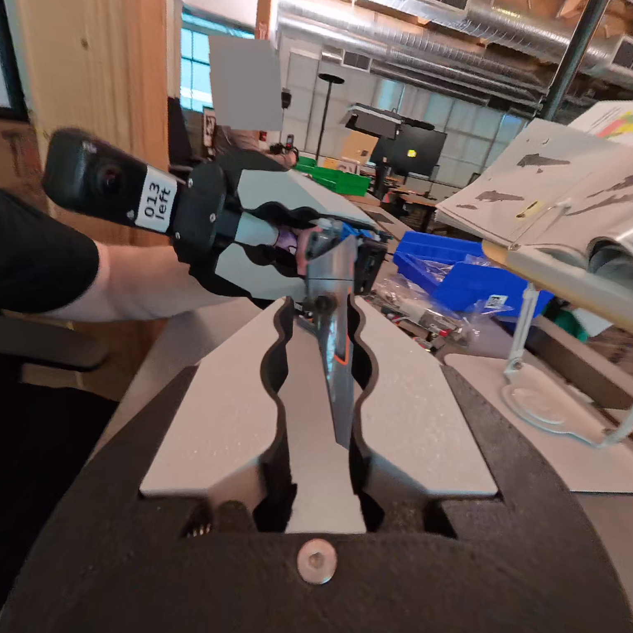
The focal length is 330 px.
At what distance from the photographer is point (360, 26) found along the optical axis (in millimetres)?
5163

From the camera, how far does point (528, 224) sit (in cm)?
42.0

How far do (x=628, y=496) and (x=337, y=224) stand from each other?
403 millimetres

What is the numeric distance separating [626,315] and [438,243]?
54.7 centimetres

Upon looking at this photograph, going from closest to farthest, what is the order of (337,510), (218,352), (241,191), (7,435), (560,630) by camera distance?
(560,630), (218,352), (241,191), (337,510), (7,435)

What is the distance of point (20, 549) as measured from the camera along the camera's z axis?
273 millimetres

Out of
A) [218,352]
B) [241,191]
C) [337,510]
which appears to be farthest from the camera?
[337,510]

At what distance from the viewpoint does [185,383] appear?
87mm

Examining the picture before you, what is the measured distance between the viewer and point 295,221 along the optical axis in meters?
0.230

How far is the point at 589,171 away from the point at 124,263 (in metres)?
0.588

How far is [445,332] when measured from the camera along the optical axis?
44.2 cm

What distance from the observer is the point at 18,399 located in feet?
1.244

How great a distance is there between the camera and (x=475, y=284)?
643 mm

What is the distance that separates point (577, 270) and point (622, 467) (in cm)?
22.2

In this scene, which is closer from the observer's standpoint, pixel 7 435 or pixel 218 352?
pixel 218 352

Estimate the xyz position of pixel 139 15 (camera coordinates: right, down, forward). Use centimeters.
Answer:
(-28.5, -48.1, 56.4)

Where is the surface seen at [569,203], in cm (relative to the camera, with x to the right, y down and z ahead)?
(30.4, -13.3, 40.3)

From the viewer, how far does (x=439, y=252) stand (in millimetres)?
824

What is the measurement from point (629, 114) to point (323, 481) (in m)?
0.615

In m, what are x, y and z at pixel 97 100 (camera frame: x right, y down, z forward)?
(-0.374, -0.366, 0.593)

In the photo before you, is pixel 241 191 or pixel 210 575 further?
pixel 241 191

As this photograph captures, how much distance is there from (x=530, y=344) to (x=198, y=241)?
0.609m

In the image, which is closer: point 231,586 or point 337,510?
point 231,586
